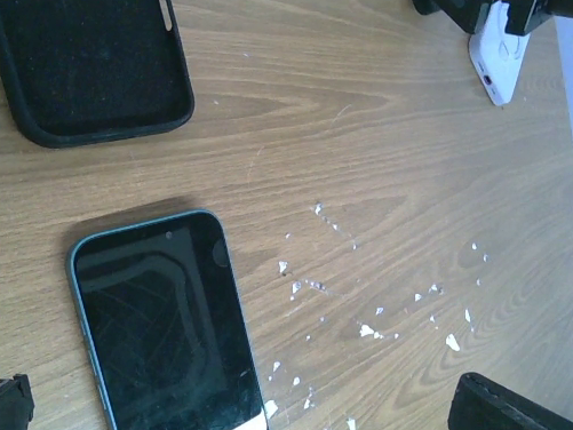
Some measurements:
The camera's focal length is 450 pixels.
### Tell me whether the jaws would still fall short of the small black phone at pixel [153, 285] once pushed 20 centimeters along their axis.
no

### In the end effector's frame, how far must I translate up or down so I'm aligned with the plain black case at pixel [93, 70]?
Shift 5.8 centimeters up.

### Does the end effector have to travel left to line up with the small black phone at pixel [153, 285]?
yes

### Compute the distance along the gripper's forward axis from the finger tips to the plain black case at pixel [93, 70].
Around 11.9 centimeters to go.

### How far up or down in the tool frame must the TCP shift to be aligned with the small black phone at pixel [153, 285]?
It's 2.3 centimeters down.

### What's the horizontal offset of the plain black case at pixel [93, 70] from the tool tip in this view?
Estimate: 5.7 centimeters to the left.

